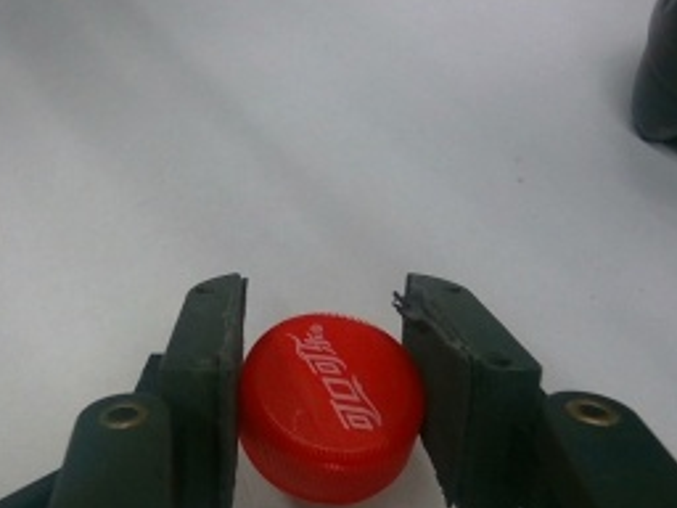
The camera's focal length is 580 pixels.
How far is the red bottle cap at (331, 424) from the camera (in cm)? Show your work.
Physical span ≈ 2.5 cm
Edge pixels: (331, 316), (331, 504)
Apparent span = 504 − 316 = 188 px
Distance from the camera = focal length × physical span ÷ apparent span = 580 × 2.5 ÷ 188 = 7.7 cm
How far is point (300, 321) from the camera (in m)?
0.081
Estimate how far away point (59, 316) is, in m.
0.134
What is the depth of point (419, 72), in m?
0.163
